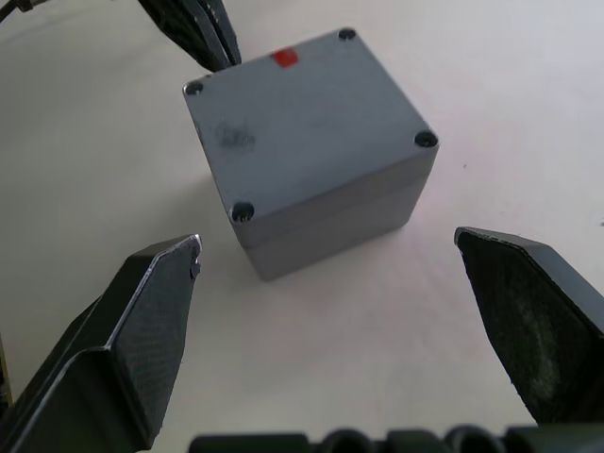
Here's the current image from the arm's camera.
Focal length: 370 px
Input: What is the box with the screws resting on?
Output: A pale, flat surface
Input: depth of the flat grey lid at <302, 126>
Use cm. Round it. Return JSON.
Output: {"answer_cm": 13}
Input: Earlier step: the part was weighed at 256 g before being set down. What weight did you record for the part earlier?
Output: 256 g
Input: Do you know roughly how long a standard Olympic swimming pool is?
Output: An Olympic swimming pool is 50 metres long.
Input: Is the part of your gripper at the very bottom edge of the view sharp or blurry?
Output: Somewhat blurry
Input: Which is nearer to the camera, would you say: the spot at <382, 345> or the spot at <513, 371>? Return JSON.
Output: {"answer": "spot at <513, 371>"}
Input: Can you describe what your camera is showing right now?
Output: A grey box with a screw at each corner of its top and a small red mark near one edge sits on a pale surface, with dark gripper fingers around it.
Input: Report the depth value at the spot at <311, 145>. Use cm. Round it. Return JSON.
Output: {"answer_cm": 12}
